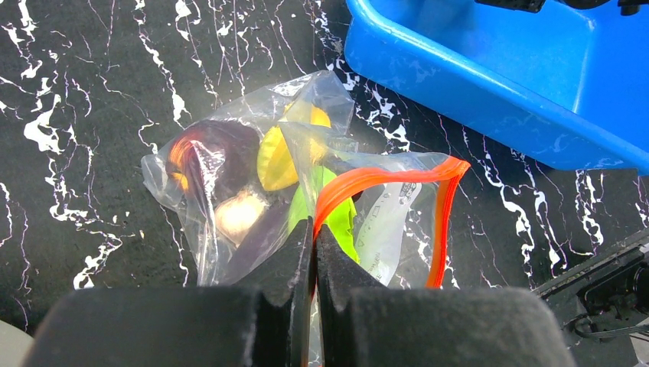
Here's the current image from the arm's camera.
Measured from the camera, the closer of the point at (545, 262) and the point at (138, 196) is the point at (138, 196).
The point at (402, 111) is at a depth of 40 cm.
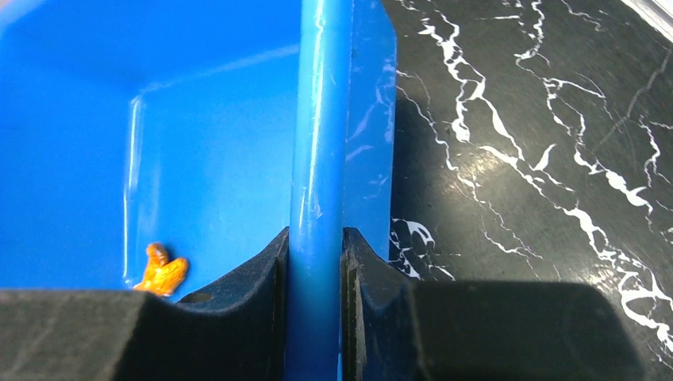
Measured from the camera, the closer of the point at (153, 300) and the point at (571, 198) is the point at (153, 300).
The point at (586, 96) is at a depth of 25 cm.
